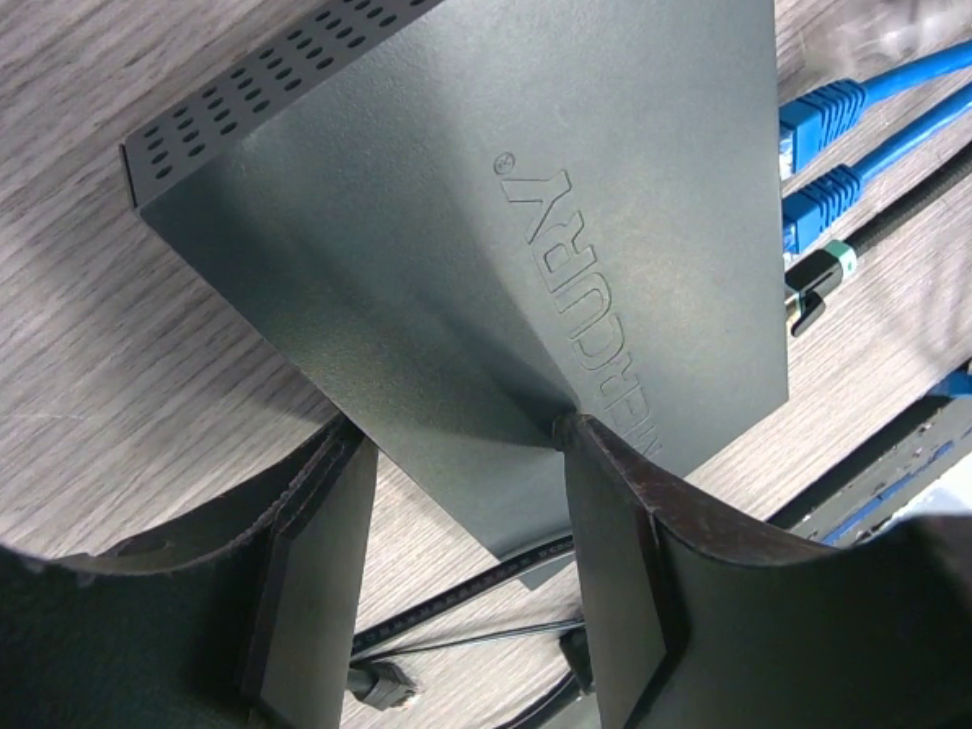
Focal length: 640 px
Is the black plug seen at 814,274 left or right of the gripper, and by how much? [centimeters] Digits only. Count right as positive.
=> 9.7
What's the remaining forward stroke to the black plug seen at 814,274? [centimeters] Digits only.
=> 4.6
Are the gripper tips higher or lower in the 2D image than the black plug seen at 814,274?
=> lower
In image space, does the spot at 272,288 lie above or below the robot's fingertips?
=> above
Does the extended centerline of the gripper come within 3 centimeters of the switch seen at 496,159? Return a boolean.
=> false
